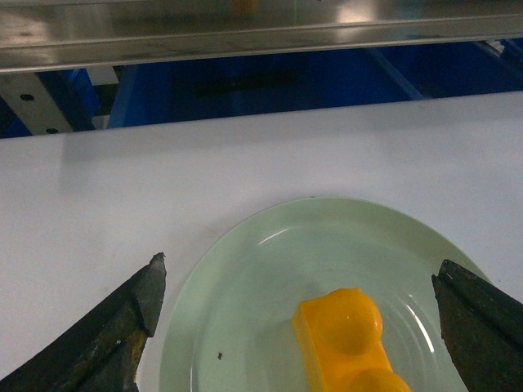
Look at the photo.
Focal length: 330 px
In the wrist camera image, what side-to-side and up-down translation aligns the tool tip with the green plate at [244, 310]?
Answer:
Correction is 22 mm to the left and 76 mm down.
Alignment to the block at [348, 338], two components please: lateral and vertical.
Answer:
Approximately 22 mm to the right and 41 mm down.
What's the approach distance from the fingertips to the green plate at [244, 310]?
Answer:
That'd be 53 mm.
what depth is the block at [348, 338] at
Answer:
129 mm from the camera.
